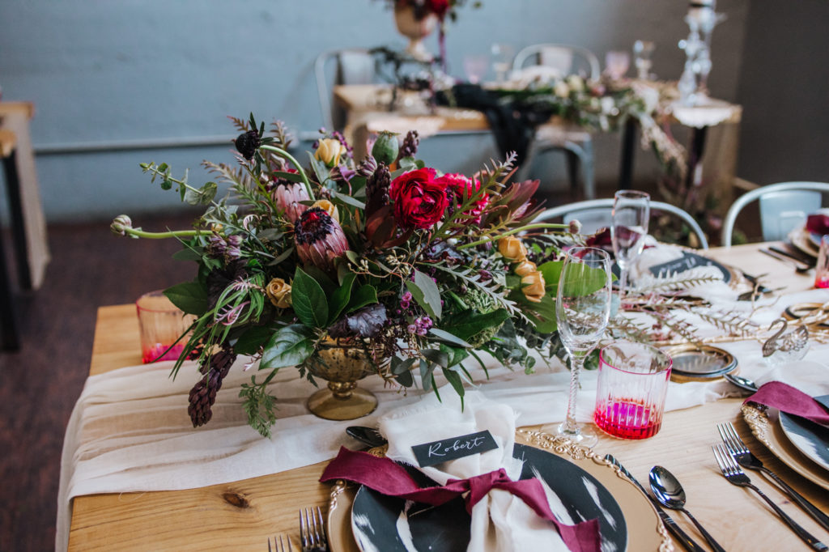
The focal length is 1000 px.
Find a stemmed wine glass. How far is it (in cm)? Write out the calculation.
Position in the image: (582, 321)
Opposite edges: (576, 441), (587, 247)
Apparent size = √((587 - 576)² + (441 - 247)²) = 194 px
Real size ≈ 20.0 cm
Distance from the camera = focal length · real size / apparent size = 1000 · 20.0 / 194 = 103.1 cm
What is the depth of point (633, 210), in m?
1.335
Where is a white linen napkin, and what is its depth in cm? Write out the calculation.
Position in the image: (497, 505)
Opposite edges: (418, 402), (547, 549)
Apparent size = √((547 - 418)² + (549 - 402)²) = 196 px
Real size ≈ 19.4 cm
Distance from the camera = focal length · real size / apparent size = 1000 · 19.4 / 196 = 99.0 cm
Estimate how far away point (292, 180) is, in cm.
107.8
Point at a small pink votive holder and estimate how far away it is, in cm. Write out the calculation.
Position in the image: (631, 389)
Opposite edges: (625, 439), (636, 343)
Apparent size = √((636 - 625)² + (439 - 343)²) = 97 px
Real size ≈ 10.4 cm
Distance from the camera = focal length · real size / apparent size = 1000 · 10.4 / 97 = 107.2 cm
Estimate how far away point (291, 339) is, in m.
1.006
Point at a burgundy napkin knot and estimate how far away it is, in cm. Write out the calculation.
Position in the image: (444, 494)
Opposite edges: (332, 461), (597, 526)
Apparent size = √((597 - 332)² + (526 - 461)²) = 273 px
Real size ≈ 25.7 cm
Distance from the camera = focal length · real size / apparent size = 1000 · 25.7 / 273 = 94.1 cm
